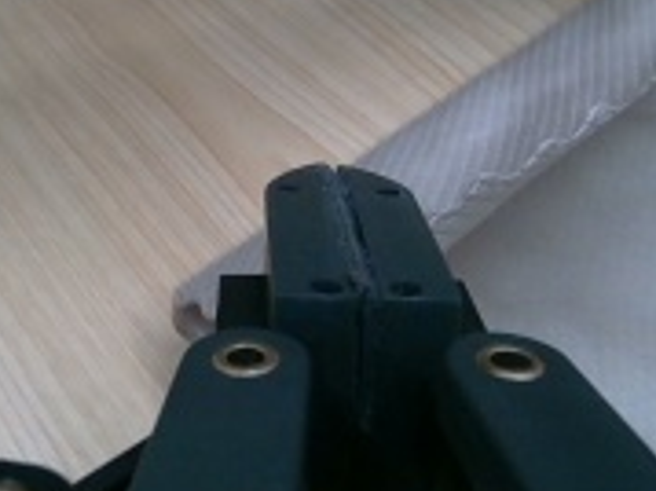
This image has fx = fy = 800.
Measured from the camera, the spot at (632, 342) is 6.8 inches away.
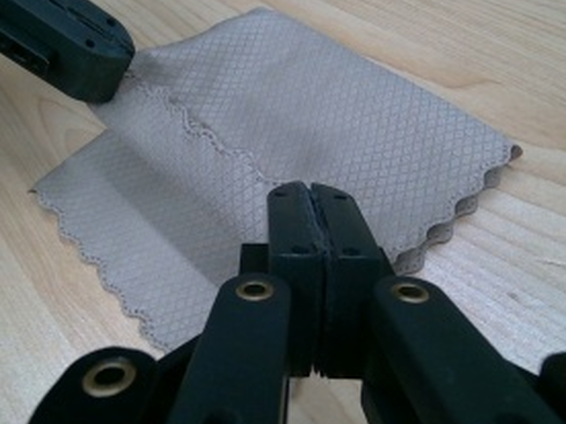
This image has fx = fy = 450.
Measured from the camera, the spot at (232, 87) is 6.6 inches away.
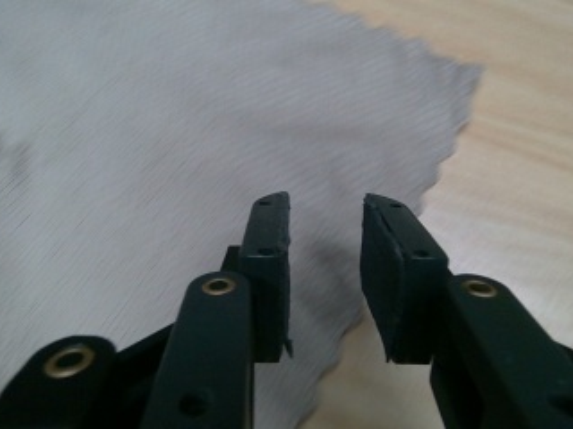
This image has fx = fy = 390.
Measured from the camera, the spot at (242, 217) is 5.0 inches away.
